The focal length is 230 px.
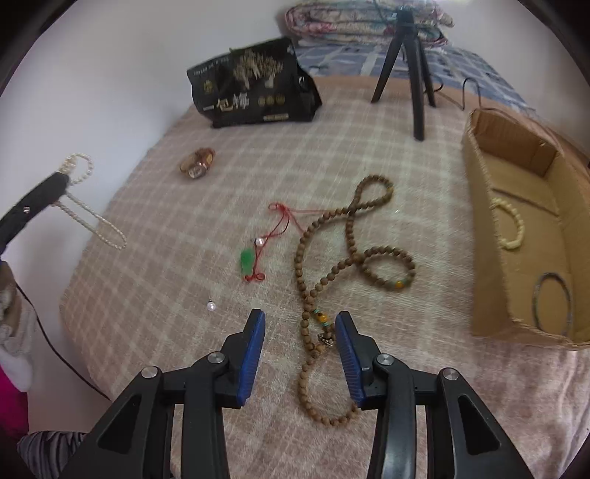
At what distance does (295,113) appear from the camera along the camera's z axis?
311mm

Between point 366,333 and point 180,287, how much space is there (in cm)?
19.8

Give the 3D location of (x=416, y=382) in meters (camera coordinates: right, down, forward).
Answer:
(0.046, 0.048, 0.068)

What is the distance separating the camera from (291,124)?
325 mm

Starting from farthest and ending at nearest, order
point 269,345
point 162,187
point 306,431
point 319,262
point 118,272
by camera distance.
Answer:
point 162,187 > point 118,272 > point 319,262 > point 269,345 > point 306,431

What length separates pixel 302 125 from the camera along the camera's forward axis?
315 mm

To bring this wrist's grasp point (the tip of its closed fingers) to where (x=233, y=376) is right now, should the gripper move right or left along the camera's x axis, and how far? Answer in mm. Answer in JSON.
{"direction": "left", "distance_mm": 24}

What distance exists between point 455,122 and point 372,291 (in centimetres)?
32.4

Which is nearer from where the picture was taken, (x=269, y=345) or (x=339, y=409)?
(x=339, y=409)

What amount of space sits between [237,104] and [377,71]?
0.413 m

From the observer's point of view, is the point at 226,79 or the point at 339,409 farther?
the point at 226,79

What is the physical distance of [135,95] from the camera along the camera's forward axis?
0.352 meters

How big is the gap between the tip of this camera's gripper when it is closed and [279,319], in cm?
6.0

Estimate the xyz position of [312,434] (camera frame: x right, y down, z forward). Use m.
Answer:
(0.012, 0.136, 0.134)

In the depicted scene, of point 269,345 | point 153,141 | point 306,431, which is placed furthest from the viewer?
point 153,141

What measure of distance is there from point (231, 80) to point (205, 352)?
0.408 m

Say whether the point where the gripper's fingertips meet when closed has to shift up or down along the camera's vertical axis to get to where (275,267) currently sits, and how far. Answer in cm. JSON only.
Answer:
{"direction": "up", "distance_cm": 2.6}

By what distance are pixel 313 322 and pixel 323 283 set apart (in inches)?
1.32

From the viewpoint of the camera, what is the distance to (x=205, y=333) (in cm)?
19.6

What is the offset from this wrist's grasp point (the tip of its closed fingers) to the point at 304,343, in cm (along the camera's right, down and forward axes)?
(0.5, 3.3, 4.1)

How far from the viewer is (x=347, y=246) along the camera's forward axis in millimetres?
200

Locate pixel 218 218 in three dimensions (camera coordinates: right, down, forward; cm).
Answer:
(-9.4, -4.5, 26.0)

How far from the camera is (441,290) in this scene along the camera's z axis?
15.9 centimetres

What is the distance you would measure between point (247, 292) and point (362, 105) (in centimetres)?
34.9

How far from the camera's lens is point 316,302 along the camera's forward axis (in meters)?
0.184

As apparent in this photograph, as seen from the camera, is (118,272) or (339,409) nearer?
(339,409)

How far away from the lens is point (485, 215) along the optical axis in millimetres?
130
